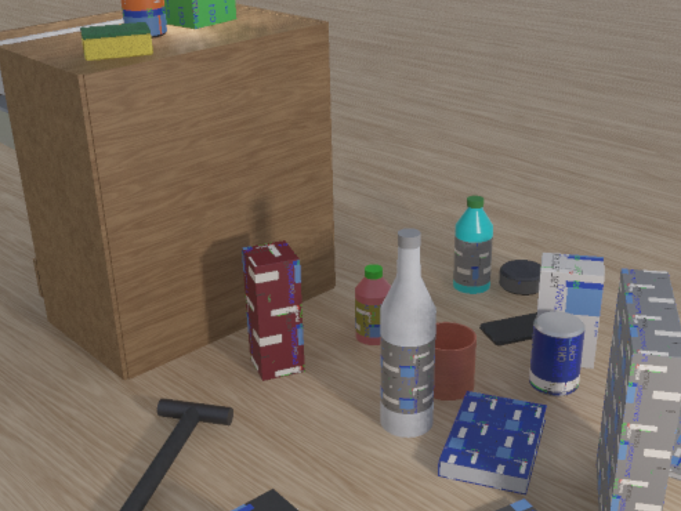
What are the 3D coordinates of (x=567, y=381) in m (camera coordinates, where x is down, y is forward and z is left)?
(0.188, 1.356, -0.336)

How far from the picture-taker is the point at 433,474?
121.5cm

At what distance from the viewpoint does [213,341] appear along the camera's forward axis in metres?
1.533

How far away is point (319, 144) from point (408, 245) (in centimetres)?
43.5

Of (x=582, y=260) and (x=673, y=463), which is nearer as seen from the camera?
(x=673, y=463)

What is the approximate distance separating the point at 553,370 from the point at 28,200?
2.901 ft

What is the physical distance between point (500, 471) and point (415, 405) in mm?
153

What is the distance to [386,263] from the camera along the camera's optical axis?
179.0 cm

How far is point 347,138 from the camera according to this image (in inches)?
97.73

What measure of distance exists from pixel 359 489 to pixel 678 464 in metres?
0.423

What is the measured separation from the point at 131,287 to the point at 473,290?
0.628 metres

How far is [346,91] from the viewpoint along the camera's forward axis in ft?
9.524

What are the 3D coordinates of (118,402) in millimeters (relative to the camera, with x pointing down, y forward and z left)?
(225, 1379, 340)

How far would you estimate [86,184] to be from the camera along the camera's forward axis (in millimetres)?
1307

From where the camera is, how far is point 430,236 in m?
1.897

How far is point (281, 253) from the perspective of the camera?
1.375 m

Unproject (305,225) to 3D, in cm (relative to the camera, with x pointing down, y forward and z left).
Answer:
(-5.2, 159.8, 6.1)

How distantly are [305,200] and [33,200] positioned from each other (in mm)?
453

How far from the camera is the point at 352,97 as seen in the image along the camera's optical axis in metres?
2.844
